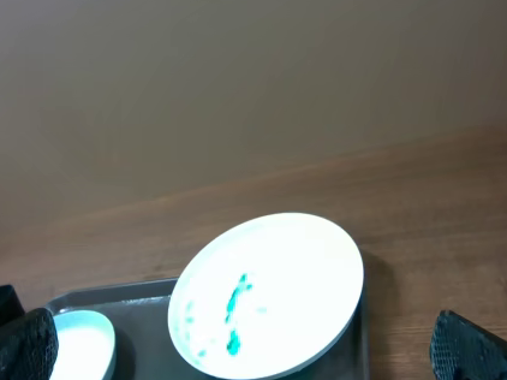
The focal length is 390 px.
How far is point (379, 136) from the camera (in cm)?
58.3
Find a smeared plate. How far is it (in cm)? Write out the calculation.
Location: (267, 290)
Edges: (178, 351), (355, 245)
Size in the image = √((355 - 178)² + (351 - 245)²) = 206 px
Actual size ≈ 17.8 cm
Depth = focal length × actual size / size in the image = 390 × 17.8 / 206 = 33.7 cm
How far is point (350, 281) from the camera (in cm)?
32.4
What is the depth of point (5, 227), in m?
0.866
